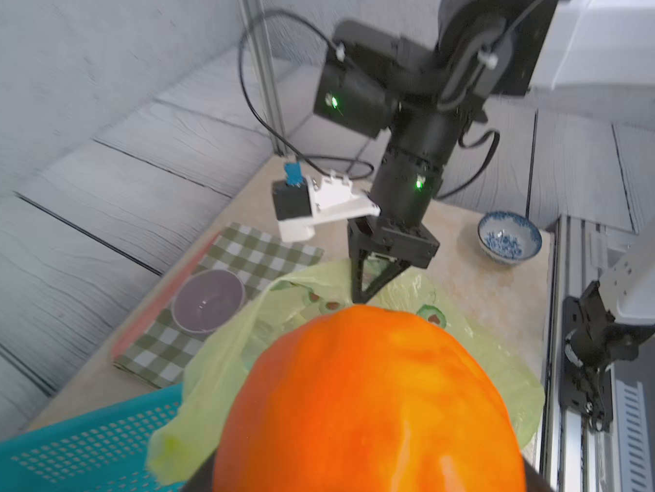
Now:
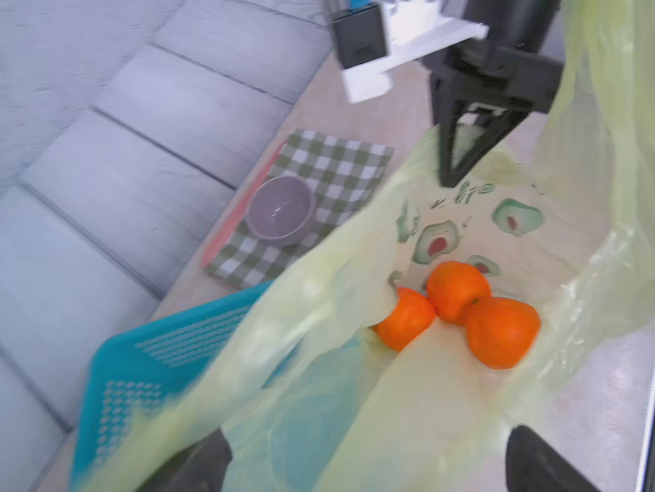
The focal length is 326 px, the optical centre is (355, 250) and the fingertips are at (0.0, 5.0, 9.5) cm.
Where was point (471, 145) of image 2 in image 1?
[378, 274]
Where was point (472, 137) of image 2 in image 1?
[379, 267]
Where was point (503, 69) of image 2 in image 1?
[385, 240]
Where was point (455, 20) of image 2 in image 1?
[361, 198]
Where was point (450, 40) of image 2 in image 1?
[355, 213]
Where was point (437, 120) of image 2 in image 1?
[350, 254]
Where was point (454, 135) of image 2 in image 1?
[362, 269]
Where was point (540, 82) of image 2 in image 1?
[413, 249]
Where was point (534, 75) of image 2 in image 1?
[409, 245]
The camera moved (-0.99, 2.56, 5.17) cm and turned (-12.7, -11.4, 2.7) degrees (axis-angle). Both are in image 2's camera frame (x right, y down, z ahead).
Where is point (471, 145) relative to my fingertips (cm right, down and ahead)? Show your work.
Same point in image 1: (378, 274)
Lens distortion: small, but non-square pixels can throw off triangulation
Depth by eye ≈ 25.6 cm
Right of the camera ≈ 9.1 cm
Down from the camera ≈ -7.7 cm
From the fingertips = (right, down, depth) − fingertips = (9.1, -7.7, 25.6) − (0.0, 5.0, 9.5) = (9.1, -12.7, 16.1) cm
Between the fingers? no
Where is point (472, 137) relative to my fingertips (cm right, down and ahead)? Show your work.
Same point in image 1: (379, 267)
Lens distortion: small, but non-square pixels can throw off triangulation
Depth by eye ≈ 25.4 cm
Right of the camera ≈ 9.1 cm
Down from the camera ≈ -8.3 cm
From the fingertips = (right, down, depth) − fingertips = (9.1, -8.3, 25.4) − (0.0, 5.0, 9.5) = (9.1, -13.3, 15.9) cm
Between the fingers? no
